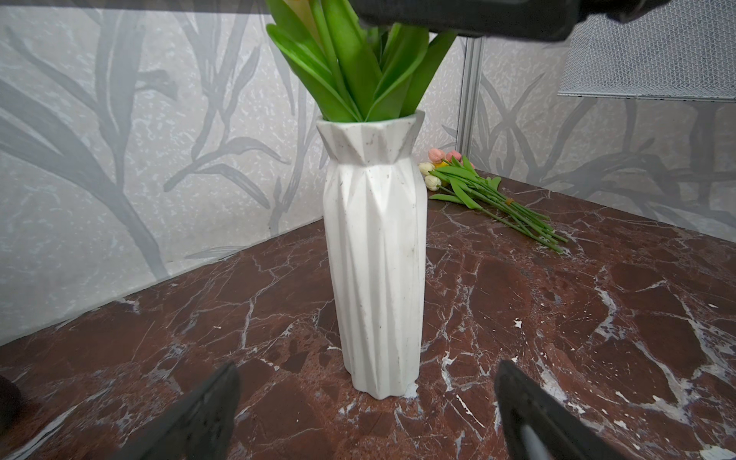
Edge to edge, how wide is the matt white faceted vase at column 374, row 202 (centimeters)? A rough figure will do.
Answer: 7
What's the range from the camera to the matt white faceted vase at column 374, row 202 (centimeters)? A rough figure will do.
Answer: 16
